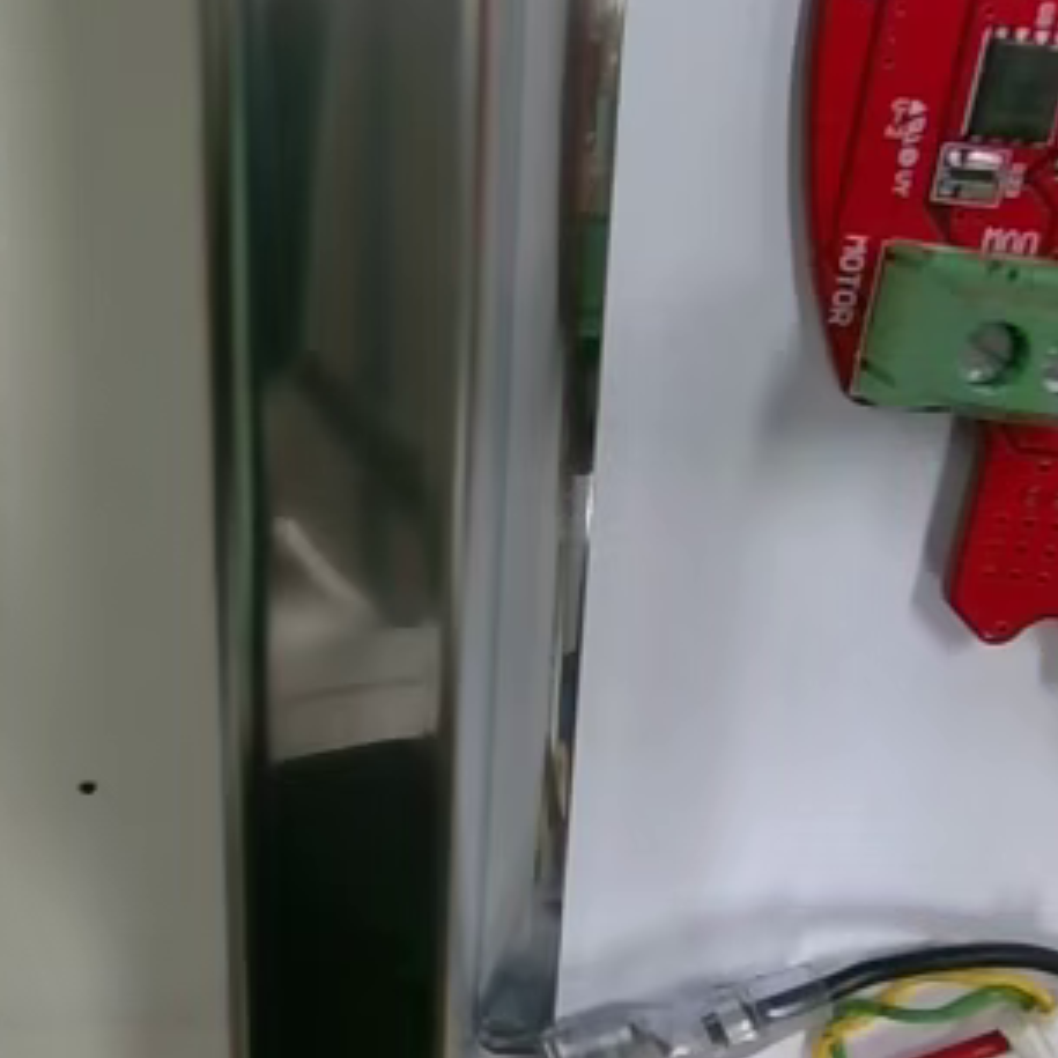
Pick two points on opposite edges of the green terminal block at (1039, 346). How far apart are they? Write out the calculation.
Actual span ≈ 1.1 cm
Edge pixels: (1029, 421), (1050, 266)
Span in the image = sqrt((1050 - 1029)^2 + (421 - 266)^2) = 156 px
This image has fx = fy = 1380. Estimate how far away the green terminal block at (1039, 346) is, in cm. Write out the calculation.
Distance from the camera = focal length * actual span / span in the image = 1380 * 1.1 / 156 = 9.7 cm
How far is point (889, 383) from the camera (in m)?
0.103
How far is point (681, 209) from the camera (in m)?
0.104
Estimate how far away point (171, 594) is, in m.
0.112
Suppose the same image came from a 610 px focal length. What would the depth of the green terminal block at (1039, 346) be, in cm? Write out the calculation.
Distance from the camera = focal length * actual span / span in the image = 610 * 1.1 / 156 = 4.3 cm
